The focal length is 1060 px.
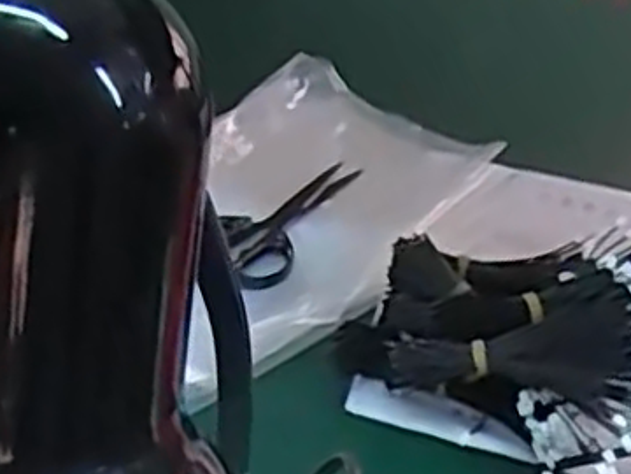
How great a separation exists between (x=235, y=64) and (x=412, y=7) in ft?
0.73

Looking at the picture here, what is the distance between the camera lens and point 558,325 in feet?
1.72

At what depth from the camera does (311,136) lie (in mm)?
774

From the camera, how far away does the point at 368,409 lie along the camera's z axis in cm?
56.2

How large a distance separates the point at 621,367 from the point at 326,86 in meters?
0.37

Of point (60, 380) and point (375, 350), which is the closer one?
point (60, 380)

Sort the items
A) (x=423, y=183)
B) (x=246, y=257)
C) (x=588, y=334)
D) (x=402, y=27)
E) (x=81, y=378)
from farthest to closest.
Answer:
(x=402, y=27) > (x=423, y=183) > (x=246, y=257) > (x=588, y=334) > (x=81, y=378)

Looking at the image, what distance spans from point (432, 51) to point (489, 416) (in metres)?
0.77

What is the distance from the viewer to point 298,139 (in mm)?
770

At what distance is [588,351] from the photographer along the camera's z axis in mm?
524

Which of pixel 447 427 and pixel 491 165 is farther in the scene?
pixel 491 165

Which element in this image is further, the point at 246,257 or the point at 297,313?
the point at 246,257

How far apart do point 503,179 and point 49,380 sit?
2.042 feet

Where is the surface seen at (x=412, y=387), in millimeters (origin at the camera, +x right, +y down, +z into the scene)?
(50, 78, 566)

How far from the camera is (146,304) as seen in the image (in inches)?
6.22

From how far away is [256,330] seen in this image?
574 mm

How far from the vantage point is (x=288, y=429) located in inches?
22.01

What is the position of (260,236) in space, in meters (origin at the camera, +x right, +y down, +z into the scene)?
(-0.035, -0.001, 0.664)

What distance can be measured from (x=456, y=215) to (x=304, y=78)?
0.18m

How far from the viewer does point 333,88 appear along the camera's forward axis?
82.1cm

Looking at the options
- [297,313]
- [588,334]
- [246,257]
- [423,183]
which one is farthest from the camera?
[423,183]

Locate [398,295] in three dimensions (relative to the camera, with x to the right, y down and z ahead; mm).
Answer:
(45, 32, 590)
